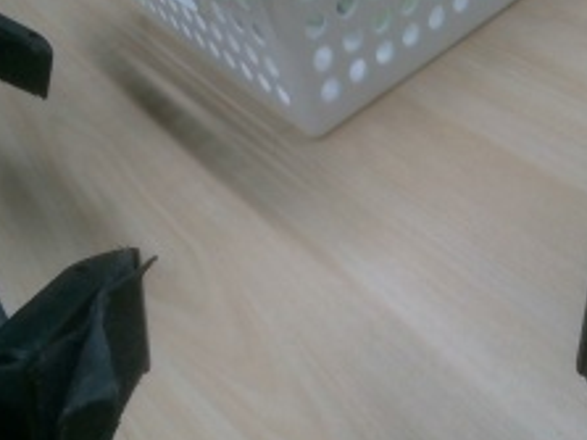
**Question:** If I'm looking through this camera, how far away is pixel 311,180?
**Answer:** 9.4 inches

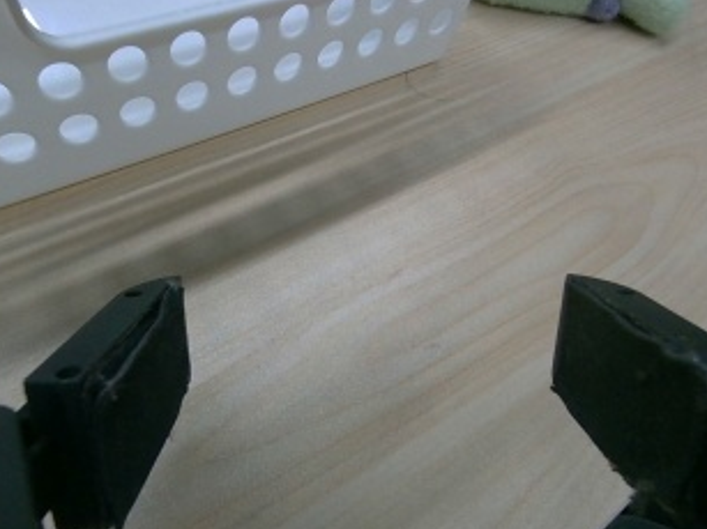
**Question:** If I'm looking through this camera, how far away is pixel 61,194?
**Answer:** 5.3 inches

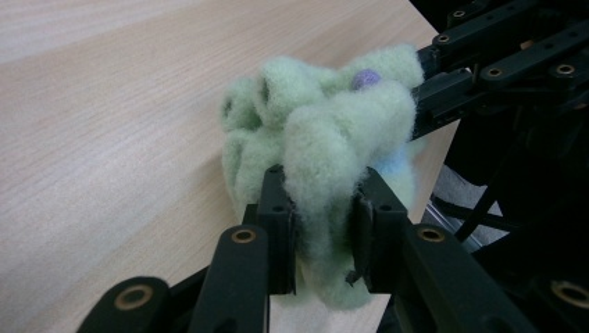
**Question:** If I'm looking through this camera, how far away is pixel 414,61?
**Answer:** 4.4 inches

